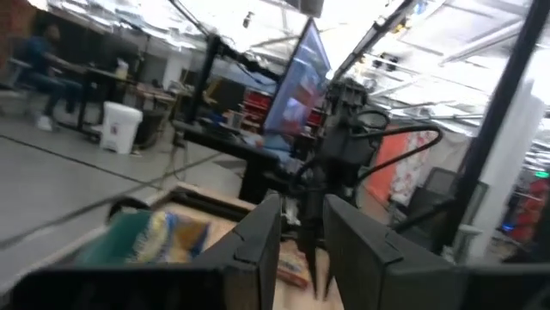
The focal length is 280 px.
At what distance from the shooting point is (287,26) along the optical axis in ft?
15.476

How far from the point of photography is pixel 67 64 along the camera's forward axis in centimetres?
422.6

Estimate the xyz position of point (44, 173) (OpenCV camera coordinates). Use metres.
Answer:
(-2.185, 0.148, 2.580)

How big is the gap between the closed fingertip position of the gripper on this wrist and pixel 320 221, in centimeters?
29.1

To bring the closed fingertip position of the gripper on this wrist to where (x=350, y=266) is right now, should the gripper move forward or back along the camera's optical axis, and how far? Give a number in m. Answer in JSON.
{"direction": "back", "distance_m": 0.032}

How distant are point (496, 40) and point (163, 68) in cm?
502.5

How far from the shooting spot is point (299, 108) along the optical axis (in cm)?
127.2

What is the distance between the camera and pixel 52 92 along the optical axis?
4.206 m

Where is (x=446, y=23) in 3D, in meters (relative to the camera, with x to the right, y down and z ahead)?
(2.217, -1.755, 3.615)

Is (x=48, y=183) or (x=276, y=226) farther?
(x=48, y=183)

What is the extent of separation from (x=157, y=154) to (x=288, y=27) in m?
3.003

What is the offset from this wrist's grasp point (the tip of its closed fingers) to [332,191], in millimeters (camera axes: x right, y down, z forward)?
(70, 31, 300)

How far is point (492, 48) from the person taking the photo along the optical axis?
356.1cm

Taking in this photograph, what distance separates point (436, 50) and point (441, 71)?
1.104 feet

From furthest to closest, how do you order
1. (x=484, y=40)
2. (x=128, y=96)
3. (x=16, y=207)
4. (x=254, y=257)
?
(x=128, y=96)
(x=484, y=40)
(x=16, y=207)
(x=254, y=257)

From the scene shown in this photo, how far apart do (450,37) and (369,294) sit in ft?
15.741

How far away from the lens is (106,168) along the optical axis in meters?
3.164

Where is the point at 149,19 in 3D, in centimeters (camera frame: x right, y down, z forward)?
(-224.9, -243.4, 486.6)

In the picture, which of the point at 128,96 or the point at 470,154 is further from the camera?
the point at 128,96

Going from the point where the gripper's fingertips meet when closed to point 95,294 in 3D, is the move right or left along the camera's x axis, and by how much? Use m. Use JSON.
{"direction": "left", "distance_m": 0.034}

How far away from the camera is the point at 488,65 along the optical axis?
396.2 cm

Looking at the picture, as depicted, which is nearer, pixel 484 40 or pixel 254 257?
pixel 254 257

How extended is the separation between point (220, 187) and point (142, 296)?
361.3 centimetres

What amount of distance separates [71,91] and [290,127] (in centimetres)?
441.9

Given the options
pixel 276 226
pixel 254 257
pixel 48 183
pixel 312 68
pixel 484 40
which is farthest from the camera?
pixel 484 40

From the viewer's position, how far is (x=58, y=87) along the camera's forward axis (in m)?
4.180

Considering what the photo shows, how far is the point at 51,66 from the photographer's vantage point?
4.320 meters
